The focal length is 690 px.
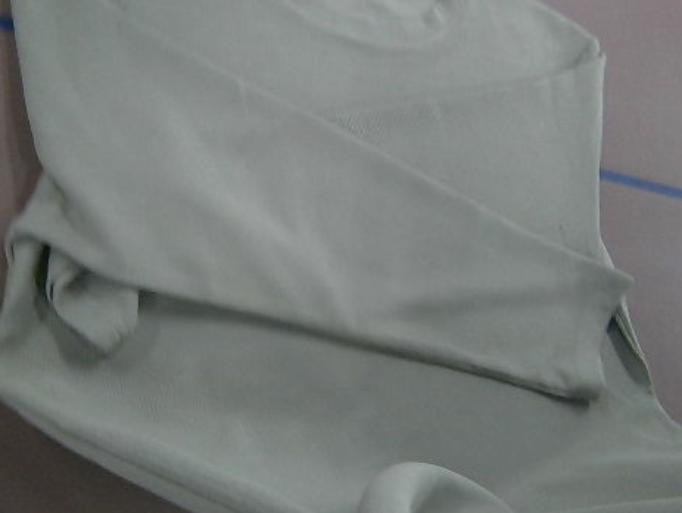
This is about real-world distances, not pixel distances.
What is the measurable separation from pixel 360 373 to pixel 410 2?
0.32 m

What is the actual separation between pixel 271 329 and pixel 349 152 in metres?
0.15

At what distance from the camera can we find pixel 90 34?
0.45 m

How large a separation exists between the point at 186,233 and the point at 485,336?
24.7cm

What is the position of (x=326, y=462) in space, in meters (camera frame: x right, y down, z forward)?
(-0.010, 0.139, 0.462)

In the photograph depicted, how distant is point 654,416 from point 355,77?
39.5 cm

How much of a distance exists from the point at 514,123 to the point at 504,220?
0.306 ft

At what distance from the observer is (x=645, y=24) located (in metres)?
0.73

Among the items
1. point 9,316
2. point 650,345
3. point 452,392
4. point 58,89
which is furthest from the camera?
point 650,345

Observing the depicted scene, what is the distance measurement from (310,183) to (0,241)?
20.9 cm

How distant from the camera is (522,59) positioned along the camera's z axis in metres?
0.63

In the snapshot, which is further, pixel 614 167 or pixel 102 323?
pixel 614 167

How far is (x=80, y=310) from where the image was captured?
0.41 meters

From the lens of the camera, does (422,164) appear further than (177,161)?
Yes

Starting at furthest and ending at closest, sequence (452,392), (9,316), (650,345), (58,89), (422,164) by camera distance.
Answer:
1. (650,345)
2. (422,164)
3. (452,392)
4. (58,89)
5. (9,316)

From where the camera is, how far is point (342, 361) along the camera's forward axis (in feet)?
1.59

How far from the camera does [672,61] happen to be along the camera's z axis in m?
0.73

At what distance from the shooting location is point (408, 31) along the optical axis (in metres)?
0.57

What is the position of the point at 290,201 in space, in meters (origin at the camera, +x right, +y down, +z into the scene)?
(-0.036, -0.040, 0.494)

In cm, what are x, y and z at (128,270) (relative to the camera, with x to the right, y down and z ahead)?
(-13.4, 0.9, 43.3)

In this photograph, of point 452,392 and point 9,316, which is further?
point 452,392

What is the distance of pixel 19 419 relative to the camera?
0.39 meters

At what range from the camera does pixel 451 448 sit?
507 millimetres
